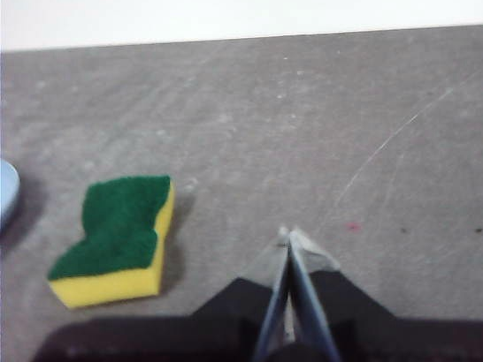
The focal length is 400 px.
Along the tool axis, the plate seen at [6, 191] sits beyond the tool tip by 22.3 centimetres.
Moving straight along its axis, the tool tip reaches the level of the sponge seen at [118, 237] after 12.3 centimetres.
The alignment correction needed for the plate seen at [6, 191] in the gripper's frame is 26.3 centimetres to the left and 8.6 centimetres down.
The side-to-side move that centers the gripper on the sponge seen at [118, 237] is 11.8 centimetres to the left.
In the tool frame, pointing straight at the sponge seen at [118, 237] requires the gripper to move down.
